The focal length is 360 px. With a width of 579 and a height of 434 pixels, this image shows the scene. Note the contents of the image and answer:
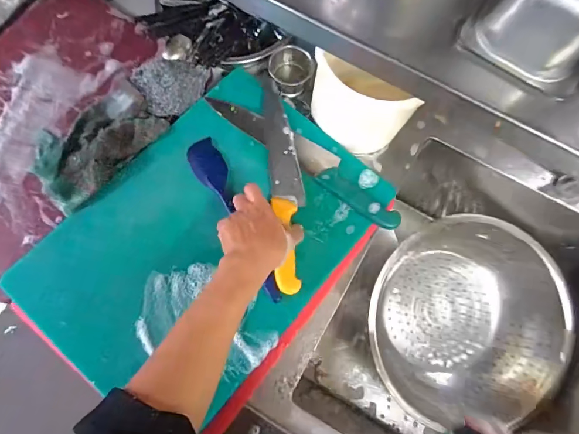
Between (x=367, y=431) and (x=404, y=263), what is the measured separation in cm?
37.4

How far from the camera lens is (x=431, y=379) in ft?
2.710

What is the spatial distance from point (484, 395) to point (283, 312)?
1.936 feet

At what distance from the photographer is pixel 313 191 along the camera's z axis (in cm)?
55.5

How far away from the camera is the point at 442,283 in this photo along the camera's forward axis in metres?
0.858

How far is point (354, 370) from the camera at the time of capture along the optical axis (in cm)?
83.9

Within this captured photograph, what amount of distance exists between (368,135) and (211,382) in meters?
0.450

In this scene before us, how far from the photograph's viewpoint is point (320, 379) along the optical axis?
2.705ft

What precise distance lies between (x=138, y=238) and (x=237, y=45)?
1.197 ft

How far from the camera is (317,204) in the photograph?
553mm

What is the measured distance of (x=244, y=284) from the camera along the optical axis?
0.394 m

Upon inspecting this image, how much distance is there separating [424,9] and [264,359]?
0.468 m

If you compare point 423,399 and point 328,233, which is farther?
point 423,399

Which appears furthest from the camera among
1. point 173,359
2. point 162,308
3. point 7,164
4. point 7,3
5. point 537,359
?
point 537,359

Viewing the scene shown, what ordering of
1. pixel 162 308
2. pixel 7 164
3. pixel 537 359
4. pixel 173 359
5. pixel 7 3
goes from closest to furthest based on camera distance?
pixel 173 359
pixel 162 308
pixel 7 164
pixel 7 3
pixel 537 359

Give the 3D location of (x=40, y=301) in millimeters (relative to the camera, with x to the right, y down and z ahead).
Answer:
(-345, 118, 485)

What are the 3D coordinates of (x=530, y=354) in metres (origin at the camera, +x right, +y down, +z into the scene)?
(0.519, 0.297, 0.797)

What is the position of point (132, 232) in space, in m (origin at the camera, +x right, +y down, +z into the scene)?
(-0.235, 0.023, 0.525)

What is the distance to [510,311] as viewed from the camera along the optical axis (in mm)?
848

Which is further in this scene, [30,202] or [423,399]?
[423,399]

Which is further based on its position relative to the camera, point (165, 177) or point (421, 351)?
point (421, 351)

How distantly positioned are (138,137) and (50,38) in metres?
0.289

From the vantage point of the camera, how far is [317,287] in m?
0.528
